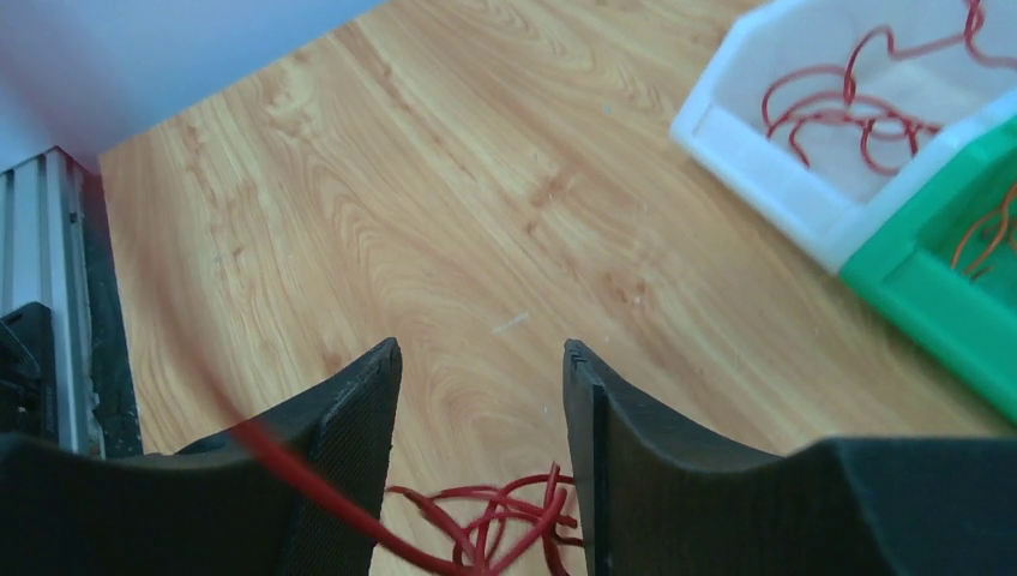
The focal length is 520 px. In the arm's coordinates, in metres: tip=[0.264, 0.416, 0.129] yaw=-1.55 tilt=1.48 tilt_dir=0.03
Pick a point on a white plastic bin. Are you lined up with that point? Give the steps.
White plastic bin: pixel (828, 203)
Going straight down, the gripper lands at: (538, 464)
Offset right in the picture ≈ 0.144 m
Offset up in the picture ≈ 0.095 m
Picture right, in the arm's axes = (cos(yaw), sin(yaw)) = (cos(-1.55), sin(-1.55)) = (0.021, -1.000)
Picture up, in the arm's axes = (-sin(yaw), cos(yaw)) = (1.000, 0.021)
Move = offset right × picture right + offset up × picture up = 0.144 × (0.021, -1.000) + 0.095 × (1.000, 0.021) = (0.098, -0.142) m
New position = tip + move = (0.264, 0.416) + (0.098, -0.142) = (0.362, 0.274) m
Distance to move = √(0.098² + (-0.142)²) = 0.173 m
Lined up (within 0.02 m)? 0.173 ≥ 0.02, so no
